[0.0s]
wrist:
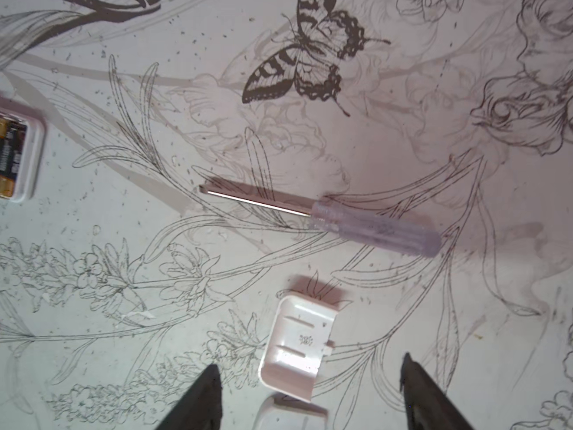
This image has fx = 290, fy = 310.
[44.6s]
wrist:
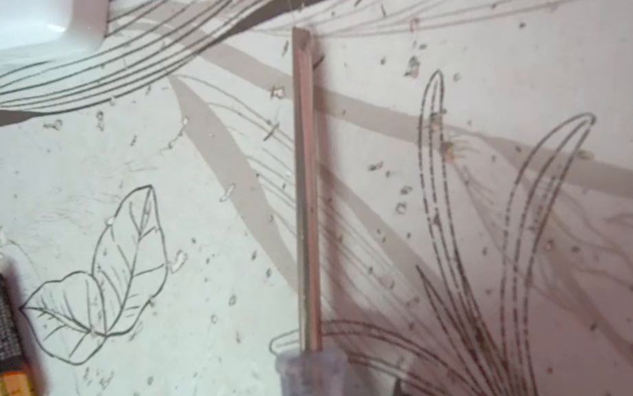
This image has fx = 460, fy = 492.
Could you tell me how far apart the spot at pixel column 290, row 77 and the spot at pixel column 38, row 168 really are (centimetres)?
I'd say 9.9 cm.
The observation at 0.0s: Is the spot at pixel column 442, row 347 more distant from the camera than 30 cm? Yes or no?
no
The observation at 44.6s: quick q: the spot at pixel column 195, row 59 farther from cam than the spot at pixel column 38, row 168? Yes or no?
no
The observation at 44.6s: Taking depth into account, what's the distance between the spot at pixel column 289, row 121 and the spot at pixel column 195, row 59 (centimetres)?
About 3.7 cm, straight-line.
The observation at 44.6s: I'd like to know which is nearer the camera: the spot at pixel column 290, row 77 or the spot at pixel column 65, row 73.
Closer: the spot at pixel column 290, row 77
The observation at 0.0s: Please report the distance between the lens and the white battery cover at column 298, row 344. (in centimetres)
Somewhere near 18.3 cm.
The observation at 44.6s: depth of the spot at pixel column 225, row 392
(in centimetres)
Approximately 12.1 cm.
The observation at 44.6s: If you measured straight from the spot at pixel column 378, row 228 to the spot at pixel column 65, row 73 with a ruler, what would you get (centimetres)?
I'd say 12.2 cm.
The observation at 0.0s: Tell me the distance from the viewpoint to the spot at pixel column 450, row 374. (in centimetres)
Depth: 17.0 cm.
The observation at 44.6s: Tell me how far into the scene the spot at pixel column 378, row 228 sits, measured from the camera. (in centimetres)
10.6 cm from the camera.
